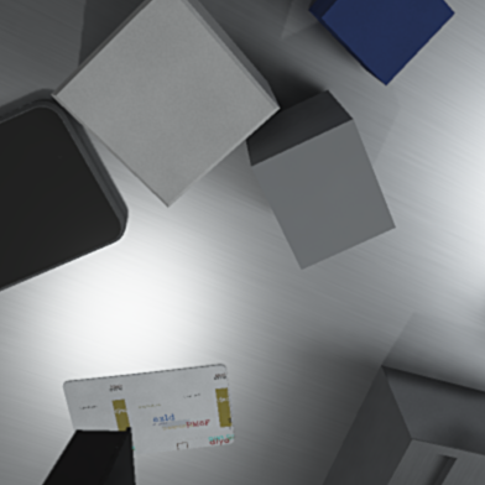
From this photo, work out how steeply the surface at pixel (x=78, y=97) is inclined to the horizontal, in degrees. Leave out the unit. 0
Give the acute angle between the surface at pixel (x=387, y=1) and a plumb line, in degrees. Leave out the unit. 90
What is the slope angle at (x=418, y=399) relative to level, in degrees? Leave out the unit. 90
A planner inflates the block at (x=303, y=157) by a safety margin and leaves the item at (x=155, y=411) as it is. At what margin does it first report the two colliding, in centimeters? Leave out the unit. 8.9
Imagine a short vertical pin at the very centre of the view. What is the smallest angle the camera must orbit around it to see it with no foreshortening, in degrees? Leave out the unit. 67
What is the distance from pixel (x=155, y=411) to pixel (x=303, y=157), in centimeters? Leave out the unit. 18.1
